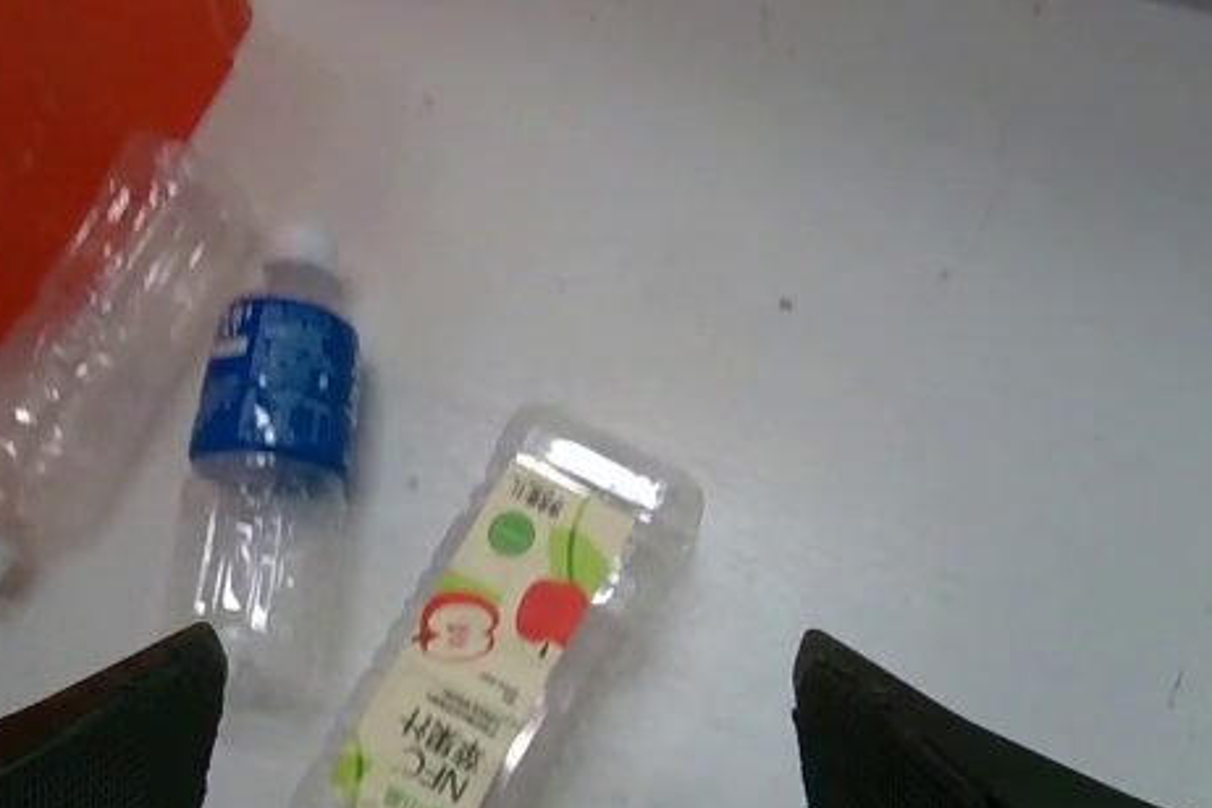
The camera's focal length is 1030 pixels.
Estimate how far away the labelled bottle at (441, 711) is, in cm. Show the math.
Actual size ≈ 7.1 cm
Opposite edges: (371, 670), (543, 771)
Size in the image = √((543 − 371)² + (771 − 670)²) = 199 px
Depth = focal length × actual size / size in the image = 1030 × 7.1 / 199 = 36.7 cm
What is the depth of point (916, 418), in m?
0.457
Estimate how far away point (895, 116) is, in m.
0.502
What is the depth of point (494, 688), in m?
0.354
